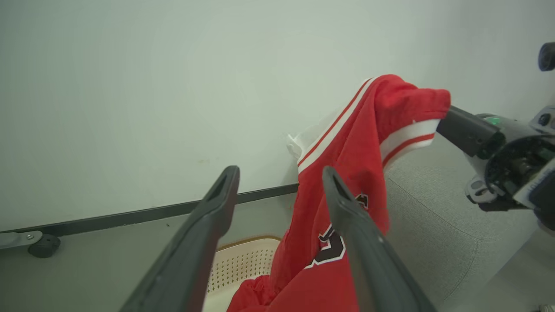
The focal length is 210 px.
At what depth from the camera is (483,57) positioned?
3.236ft

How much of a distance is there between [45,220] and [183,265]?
31.29 inches

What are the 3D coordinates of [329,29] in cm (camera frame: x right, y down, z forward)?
(15.2, -39.8, 60.5)

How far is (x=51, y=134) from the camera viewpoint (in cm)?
46.1

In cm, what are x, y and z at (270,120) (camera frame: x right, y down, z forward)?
(-2.3, -14.8, 69.2)

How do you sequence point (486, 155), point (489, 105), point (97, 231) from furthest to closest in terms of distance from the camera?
point (489, 105)
point (97, 231)
point (486, 155)

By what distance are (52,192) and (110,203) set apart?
0.134 meters

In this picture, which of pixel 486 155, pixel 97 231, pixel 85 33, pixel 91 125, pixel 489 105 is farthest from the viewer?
pixel 489 105

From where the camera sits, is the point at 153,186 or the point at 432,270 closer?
the point at 432,270

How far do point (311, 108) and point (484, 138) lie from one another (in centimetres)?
60.3

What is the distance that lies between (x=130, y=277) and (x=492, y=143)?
0.737 meters

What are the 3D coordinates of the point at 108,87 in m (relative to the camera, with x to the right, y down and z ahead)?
(-0.386, -0.178, 0.465)

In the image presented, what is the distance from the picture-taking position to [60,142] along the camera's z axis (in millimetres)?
477

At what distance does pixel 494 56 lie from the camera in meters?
1.021

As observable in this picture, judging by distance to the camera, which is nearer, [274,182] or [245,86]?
[245,86]

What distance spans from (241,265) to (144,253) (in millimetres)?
292

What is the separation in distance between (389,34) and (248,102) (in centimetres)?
53.5

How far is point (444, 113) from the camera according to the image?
15.7cm

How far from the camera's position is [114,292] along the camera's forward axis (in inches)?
19.56

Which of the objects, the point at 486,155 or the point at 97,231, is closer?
the point at 486,155

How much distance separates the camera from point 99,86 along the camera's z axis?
0.456m

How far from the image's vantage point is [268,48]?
56.5 centimetres

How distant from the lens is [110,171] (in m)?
0.562
